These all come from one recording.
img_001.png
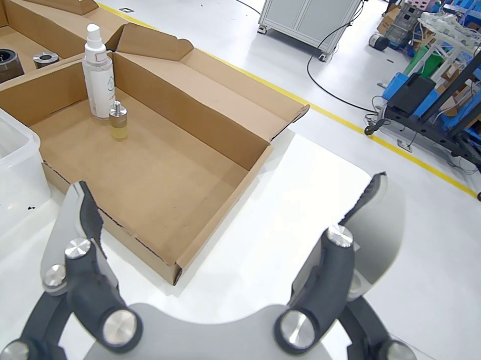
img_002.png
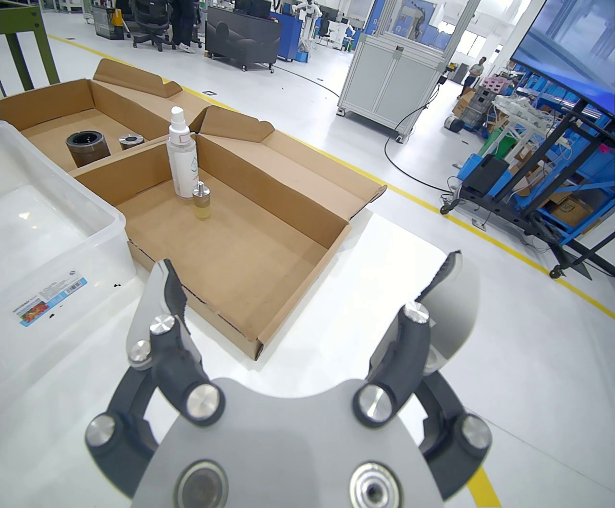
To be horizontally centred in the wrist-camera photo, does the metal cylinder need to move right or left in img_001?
right
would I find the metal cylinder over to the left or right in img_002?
left
